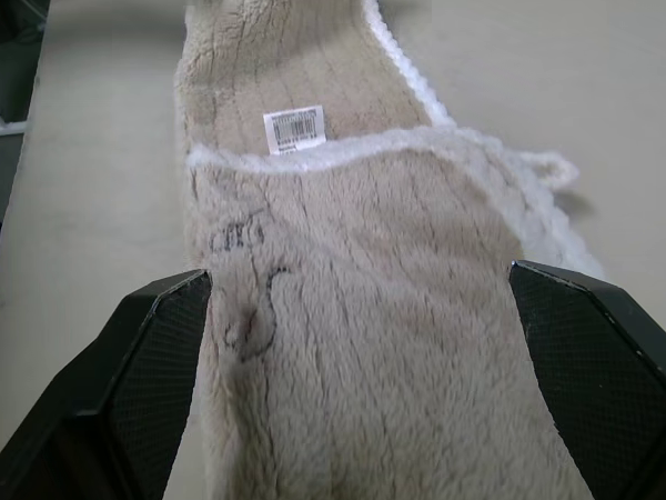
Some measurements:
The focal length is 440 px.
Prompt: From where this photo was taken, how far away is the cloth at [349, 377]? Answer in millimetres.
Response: 103 millimeters

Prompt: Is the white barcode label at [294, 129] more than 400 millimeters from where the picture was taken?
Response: nope

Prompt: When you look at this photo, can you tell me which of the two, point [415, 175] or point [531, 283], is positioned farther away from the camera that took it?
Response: point [415, 175]

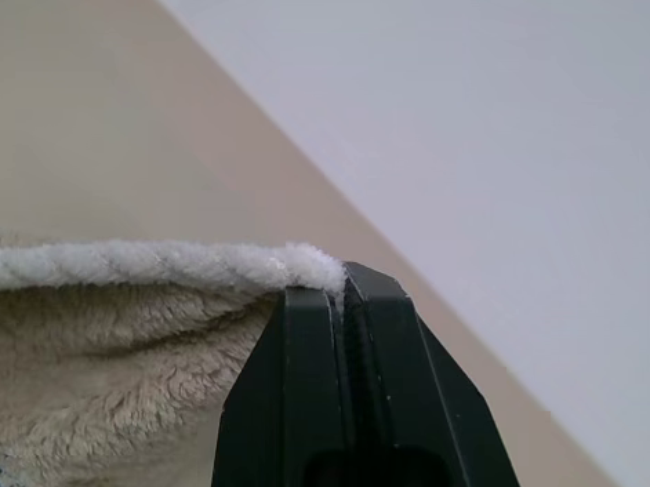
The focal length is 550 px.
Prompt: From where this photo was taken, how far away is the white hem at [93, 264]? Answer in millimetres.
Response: 79 millimeters

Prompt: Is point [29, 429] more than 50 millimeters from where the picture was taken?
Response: yep

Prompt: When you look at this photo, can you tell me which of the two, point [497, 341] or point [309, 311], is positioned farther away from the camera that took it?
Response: point [497, 341]

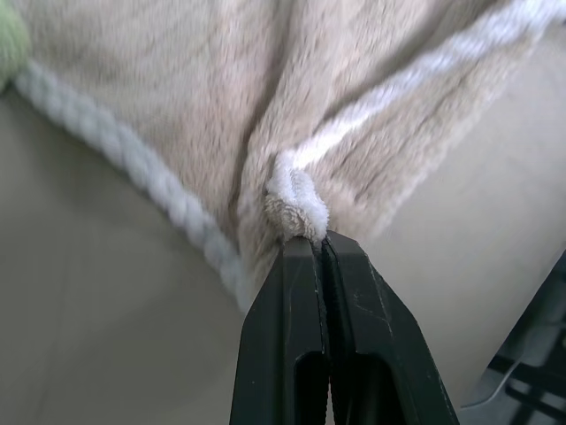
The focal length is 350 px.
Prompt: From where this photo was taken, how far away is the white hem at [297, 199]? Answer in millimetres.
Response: 93 millimeters

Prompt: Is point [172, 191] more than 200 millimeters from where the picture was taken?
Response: nope

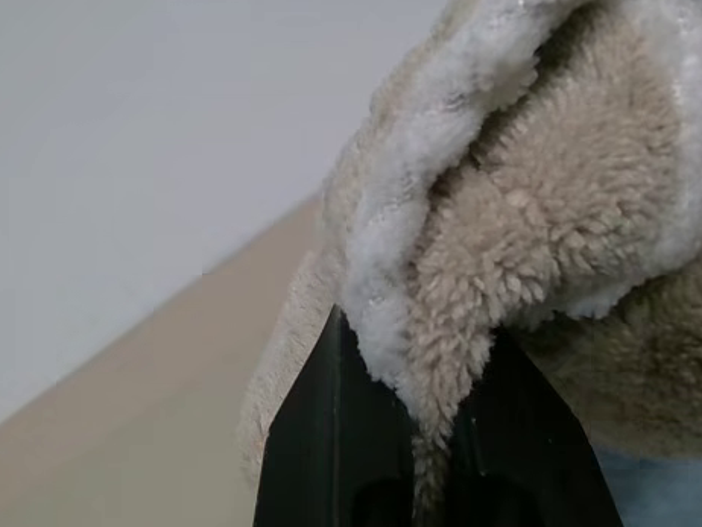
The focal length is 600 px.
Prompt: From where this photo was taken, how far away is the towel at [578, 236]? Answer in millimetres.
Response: 64 millimeters

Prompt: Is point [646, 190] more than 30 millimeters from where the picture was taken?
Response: yep

